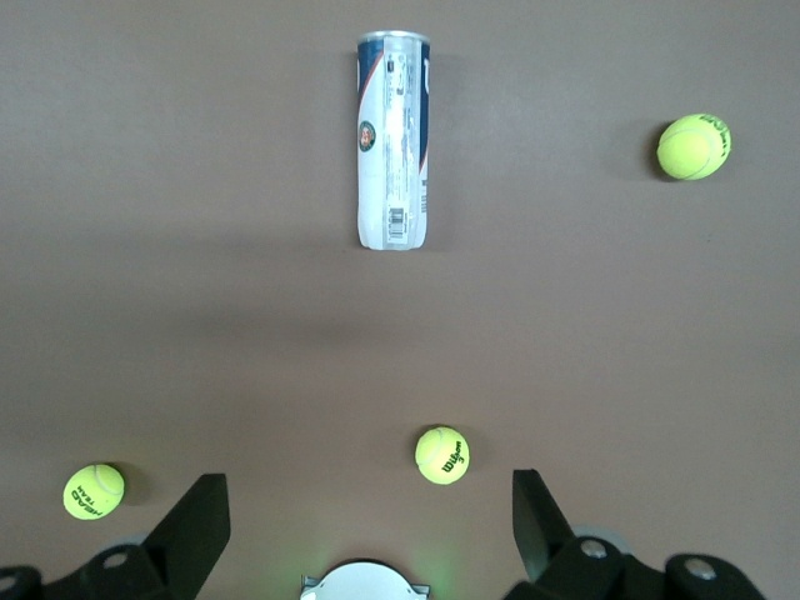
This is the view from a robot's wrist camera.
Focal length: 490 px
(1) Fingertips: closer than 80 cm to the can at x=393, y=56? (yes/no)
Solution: Yes.
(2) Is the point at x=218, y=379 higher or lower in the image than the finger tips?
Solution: Higher.
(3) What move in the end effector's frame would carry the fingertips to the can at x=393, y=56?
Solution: Right: 0.4 cm; up: 25.8 cm; forward: 32.7 cm.
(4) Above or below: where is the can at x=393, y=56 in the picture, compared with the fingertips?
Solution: Above.
